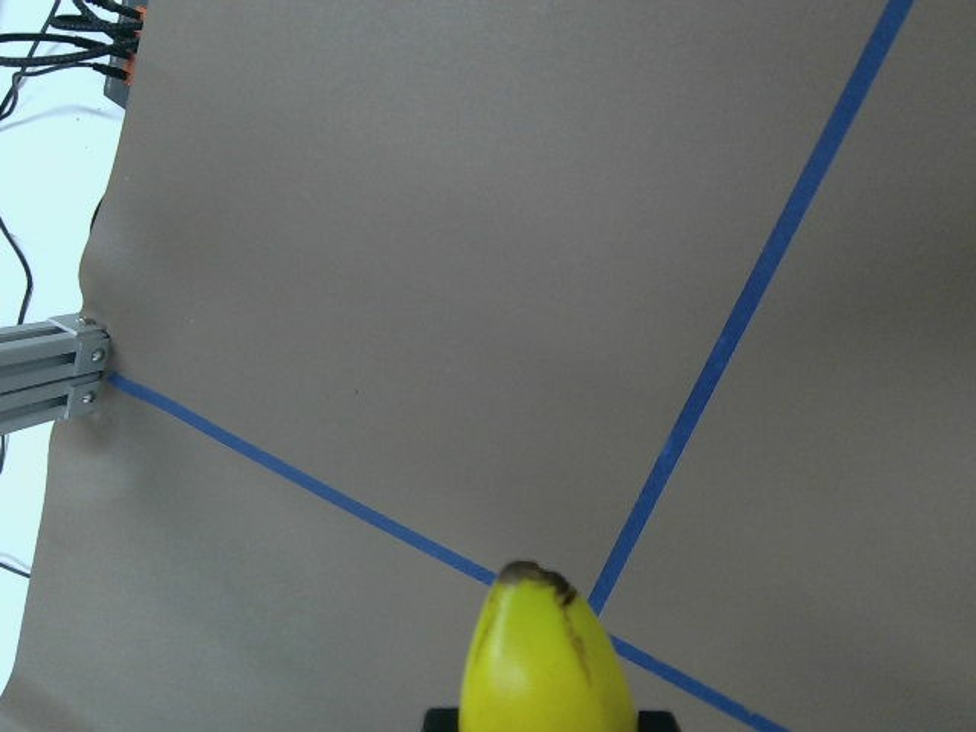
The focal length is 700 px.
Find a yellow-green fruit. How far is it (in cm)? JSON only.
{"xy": [543, 671], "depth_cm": 14.0}
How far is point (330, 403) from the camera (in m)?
0.45
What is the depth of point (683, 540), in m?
0.39
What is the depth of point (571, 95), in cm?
36.9
